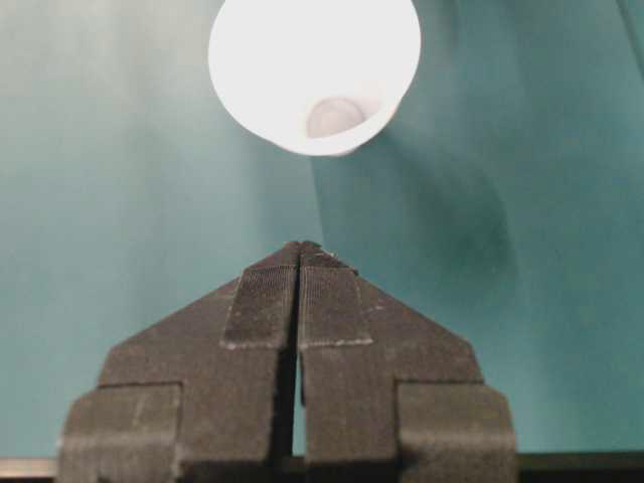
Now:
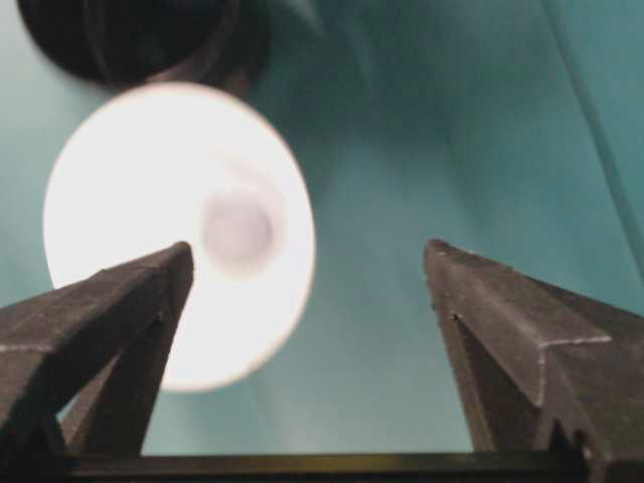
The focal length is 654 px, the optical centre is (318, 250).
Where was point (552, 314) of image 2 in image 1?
on the gripper
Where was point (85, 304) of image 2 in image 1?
on the gripper
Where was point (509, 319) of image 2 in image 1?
on the gripper
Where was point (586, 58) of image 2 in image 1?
[632, 25]
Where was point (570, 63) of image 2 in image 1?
[619, 27]
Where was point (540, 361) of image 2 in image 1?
on the gripper
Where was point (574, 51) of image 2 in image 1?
[623, 19]
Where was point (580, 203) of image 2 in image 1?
[620, 136]
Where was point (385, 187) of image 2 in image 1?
[456, 102]
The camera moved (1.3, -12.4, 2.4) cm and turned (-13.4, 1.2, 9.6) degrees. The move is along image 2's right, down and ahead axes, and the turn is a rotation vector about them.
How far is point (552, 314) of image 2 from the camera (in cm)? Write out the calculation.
Match in image 1: it moves with the camera, so can't triangulate
Depth by eye ≈ 9.8 cm
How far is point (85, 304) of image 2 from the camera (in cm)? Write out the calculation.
Match in image 1: it moves with the camera, so can't triangulate
Depth by eye ≈ 10.3 cm
